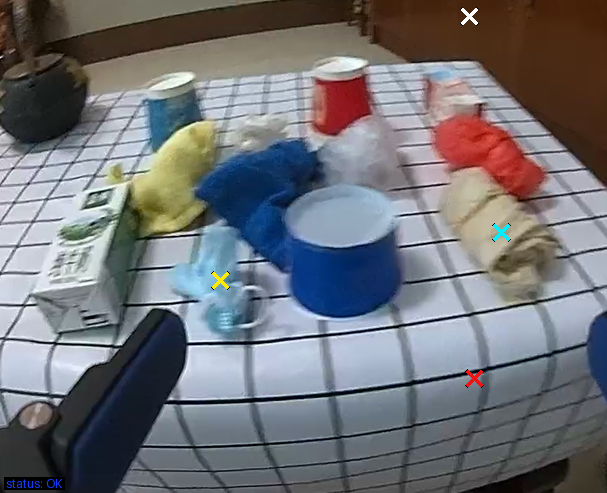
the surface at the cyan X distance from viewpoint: 29cm
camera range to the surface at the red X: 27cm
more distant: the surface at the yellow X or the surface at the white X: the surface at the white X
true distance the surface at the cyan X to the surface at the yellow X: 18cm
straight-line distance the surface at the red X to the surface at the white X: 160cm
